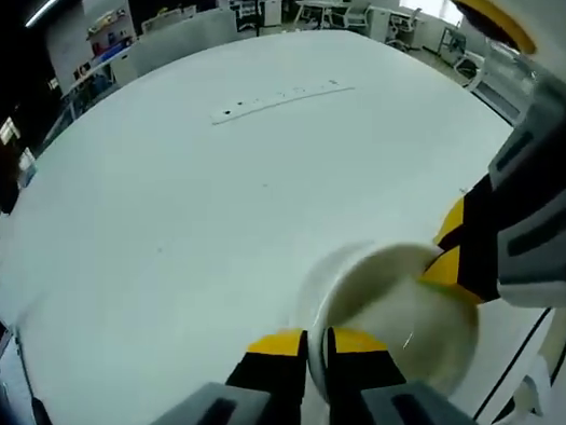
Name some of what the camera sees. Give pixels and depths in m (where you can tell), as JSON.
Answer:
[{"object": "desk", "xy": [195, 194], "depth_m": 0.273}, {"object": "furniture", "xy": [303, 9]}]

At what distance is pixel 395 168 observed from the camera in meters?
0.277

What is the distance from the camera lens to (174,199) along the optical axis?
0.895ft

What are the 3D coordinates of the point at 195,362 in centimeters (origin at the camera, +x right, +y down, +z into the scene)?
(-8.7, 13.7, 16.7)

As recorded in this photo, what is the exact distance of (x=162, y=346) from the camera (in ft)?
0.576

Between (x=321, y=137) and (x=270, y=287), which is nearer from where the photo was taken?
(x=270, y=287)

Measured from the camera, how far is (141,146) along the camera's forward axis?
0.351 metres

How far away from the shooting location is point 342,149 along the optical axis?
300 millimetres

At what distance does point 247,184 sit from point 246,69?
1.304ft

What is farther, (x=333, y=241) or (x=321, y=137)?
(x=321, y=137)

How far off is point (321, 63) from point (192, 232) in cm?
52.0

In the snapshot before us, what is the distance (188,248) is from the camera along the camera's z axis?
23.3cm

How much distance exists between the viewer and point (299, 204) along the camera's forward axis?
254 mm

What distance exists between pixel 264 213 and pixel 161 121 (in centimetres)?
32.8

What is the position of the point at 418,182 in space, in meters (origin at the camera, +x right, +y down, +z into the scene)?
(0.179, -0.042, 0.263)

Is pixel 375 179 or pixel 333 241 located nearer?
pixel 333 241

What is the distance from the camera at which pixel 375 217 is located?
0.238 meters

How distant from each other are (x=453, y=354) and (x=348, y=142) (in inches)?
11.37
